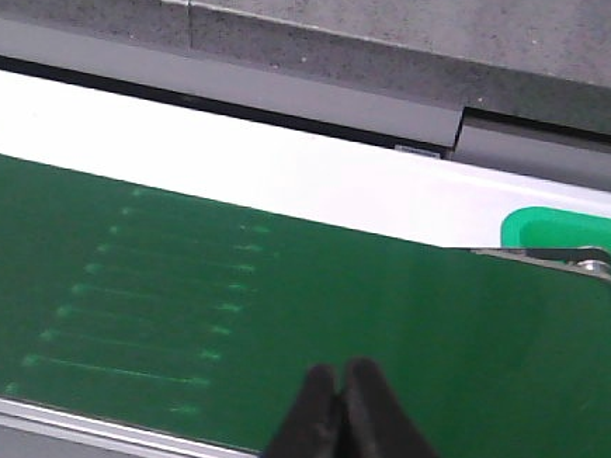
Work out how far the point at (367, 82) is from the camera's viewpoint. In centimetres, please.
Maybe 52.9 centimetres.
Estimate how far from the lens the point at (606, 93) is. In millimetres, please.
About 495 millimetres from the camera.
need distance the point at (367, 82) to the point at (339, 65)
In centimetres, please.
They're about 2.5 centimetres apart.
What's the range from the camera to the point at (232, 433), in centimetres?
Close to 28.9 centimetres.
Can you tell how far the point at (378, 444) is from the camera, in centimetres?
The camera is 8.5 centimetres from the point at (378, 444).
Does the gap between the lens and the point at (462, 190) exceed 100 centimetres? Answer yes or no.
No
